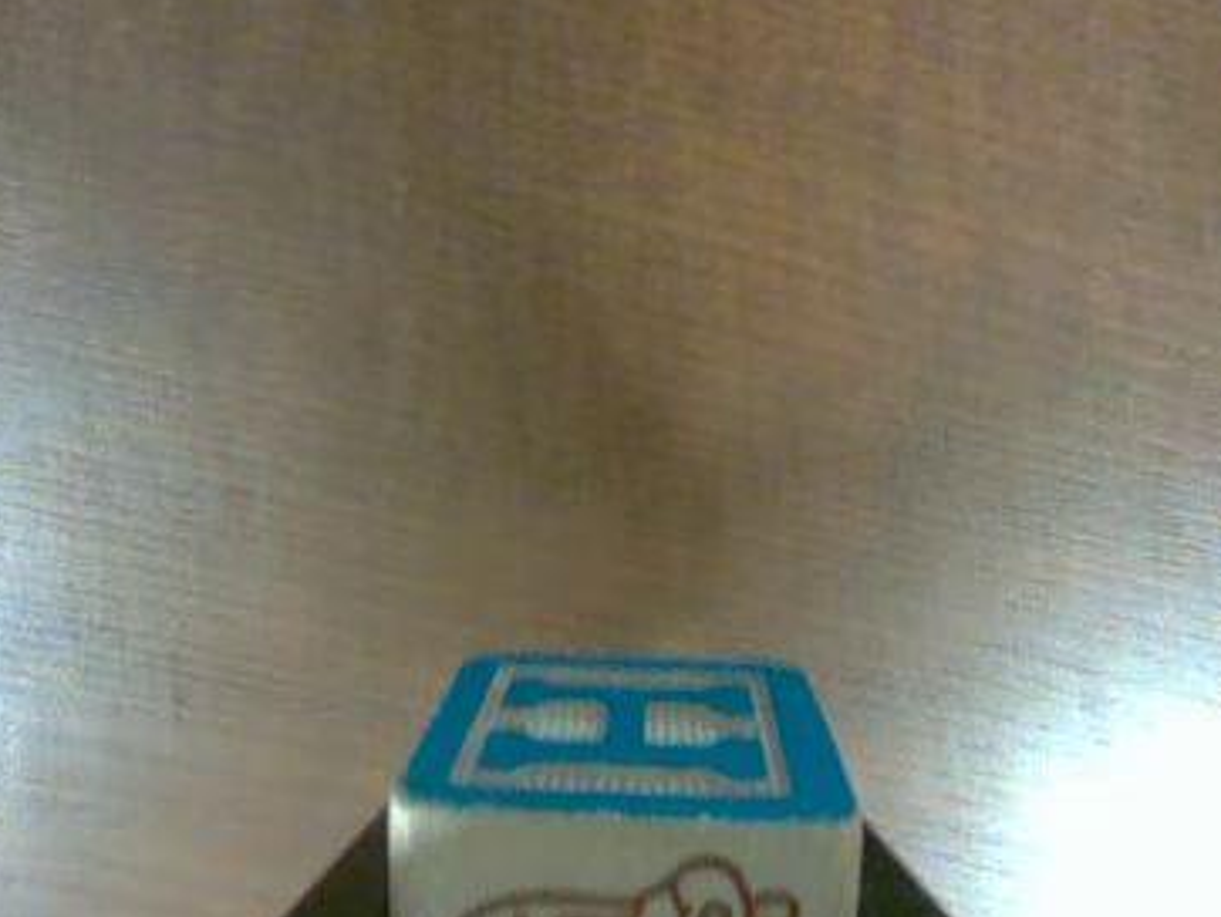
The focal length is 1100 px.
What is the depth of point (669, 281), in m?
0.101
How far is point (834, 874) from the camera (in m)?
0.070
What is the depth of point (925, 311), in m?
0.100
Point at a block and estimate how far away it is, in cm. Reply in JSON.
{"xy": [629, 834], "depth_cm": 6.9}
